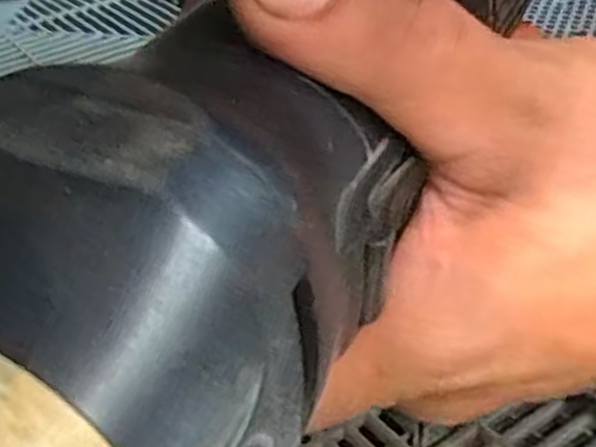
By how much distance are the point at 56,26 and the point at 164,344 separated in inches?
28.54

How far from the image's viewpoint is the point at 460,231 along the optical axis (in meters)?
0.146

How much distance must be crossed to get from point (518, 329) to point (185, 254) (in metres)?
0.072

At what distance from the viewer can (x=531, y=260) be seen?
0.142 metres

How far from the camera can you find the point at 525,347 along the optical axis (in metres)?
0.151

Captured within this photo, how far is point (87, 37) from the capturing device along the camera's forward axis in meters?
0.736

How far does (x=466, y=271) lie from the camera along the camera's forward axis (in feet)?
0.473

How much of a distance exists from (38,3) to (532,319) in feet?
2.486

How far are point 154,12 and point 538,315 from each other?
0.706m

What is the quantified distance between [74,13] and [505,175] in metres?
0.713

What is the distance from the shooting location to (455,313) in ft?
0.474

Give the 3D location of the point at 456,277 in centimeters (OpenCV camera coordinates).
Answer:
(2.7, 1.0, 14.4)

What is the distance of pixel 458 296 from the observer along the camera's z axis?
144 mm

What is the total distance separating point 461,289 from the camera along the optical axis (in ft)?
0.473

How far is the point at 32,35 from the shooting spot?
29.10 inches

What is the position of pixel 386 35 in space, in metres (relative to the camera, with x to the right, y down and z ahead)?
(0.014, -0.030, 0.130)

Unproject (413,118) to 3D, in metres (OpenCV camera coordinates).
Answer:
(0.020, -0.018, 0.141)
